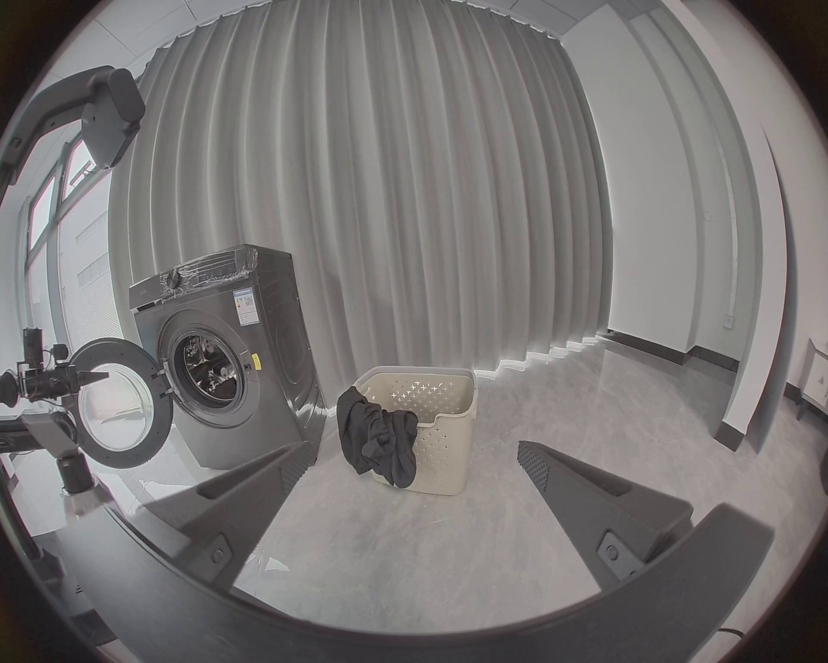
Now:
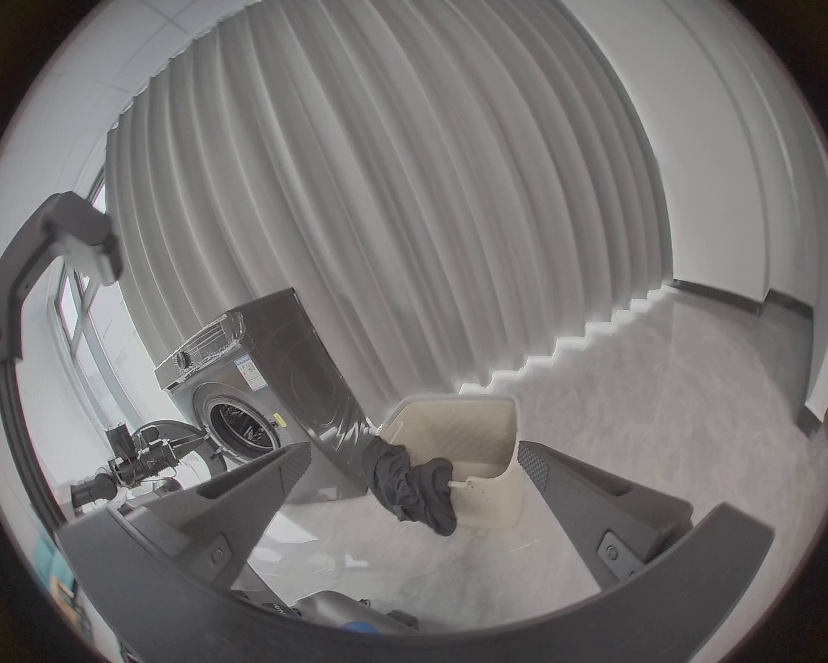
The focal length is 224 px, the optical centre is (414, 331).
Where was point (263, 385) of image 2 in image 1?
[254, 321]
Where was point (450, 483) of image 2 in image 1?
[419, 424]
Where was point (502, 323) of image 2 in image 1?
[459, 333]
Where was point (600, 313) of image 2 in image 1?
[540, 344]
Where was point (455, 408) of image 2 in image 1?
[419, 379]
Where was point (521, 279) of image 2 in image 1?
[481, 300]
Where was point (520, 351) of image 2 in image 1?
[470, 361]
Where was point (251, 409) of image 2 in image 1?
[227, 347]
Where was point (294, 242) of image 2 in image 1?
[304, 215]
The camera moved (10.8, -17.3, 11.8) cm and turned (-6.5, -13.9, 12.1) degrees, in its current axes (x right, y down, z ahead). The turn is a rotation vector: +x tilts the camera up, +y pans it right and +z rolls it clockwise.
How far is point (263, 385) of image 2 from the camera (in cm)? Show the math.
Match in image 1: (254, 321)
Lens distortion: too large to triangulate
Depth by eye ≈ 57.0 cm
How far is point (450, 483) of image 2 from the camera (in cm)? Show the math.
Match in image 1: (419, 424)
Lens distortion: too large to triangulate
Depth by eye ≈ 41.7 cm
